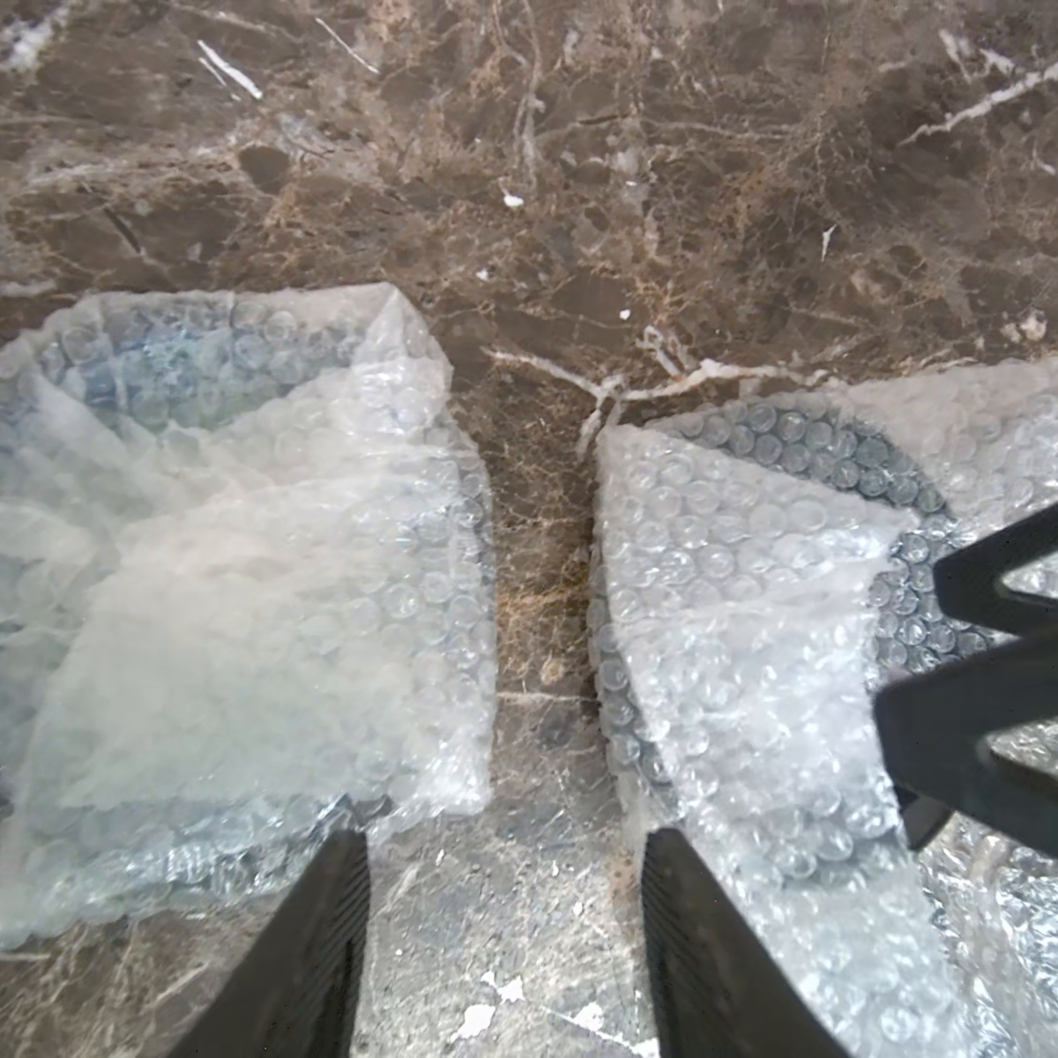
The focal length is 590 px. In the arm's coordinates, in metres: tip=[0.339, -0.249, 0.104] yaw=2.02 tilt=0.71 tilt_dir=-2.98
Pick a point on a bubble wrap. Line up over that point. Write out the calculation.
Bubble wrap: pixel (212, 568)
Spot straight below the gripper: (447, 790)
Gap right in the image ≈ -0.058 m
Gap up in the image ≈ 0.050 m
Image right, in the arm's axes = (cos(yaw), sin(yaw)) = (cos(2.02), sin(2.02)) = (-0.434, 0.901)
Image up, in the arm's axes = (-sin(yaw), cos(yaw)) = (-0.901, -0.434)
Move = gap right × image right + gap up × image up = -0.058 × (-0.434, 0.901) + 0.050 × (-0.901, -0.434) = (-0.020, -0.074) m
Goal = tip + move = (0.339, -0.249) + (-0.020, -0.074) = (0.319, -0.323) m
Length of the move = √((-0.020)² + (-0.074)²) = 0.077 m
Lined up already (within 0.02 m)? 0.077 ≥ 0.02, so no
